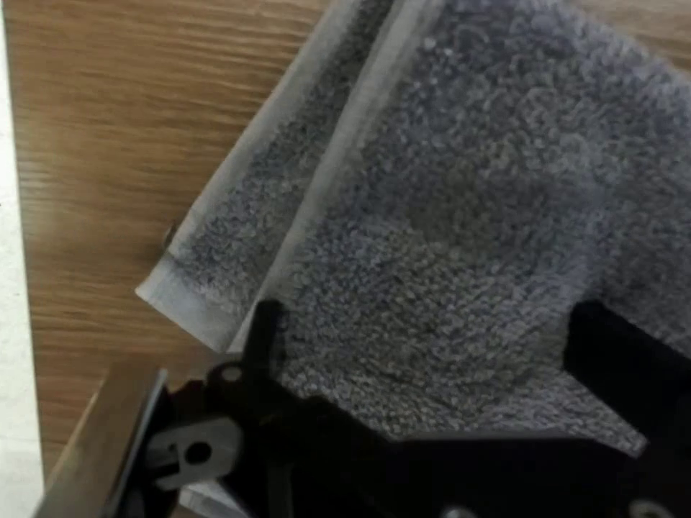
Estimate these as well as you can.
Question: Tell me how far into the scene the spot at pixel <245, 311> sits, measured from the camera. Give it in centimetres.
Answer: 16.5

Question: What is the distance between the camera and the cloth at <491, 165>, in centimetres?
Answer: 14.4

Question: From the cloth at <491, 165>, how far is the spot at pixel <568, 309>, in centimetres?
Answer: 5.0

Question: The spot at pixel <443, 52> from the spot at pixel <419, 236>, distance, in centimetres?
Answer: 5.0

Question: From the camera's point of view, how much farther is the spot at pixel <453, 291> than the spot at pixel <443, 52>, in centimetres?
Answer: 2.1

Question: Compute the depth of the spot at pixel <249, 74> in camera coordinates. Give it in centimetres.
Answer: 15.1

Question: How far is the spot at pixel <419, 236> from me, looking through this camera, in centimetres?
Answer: 15.3

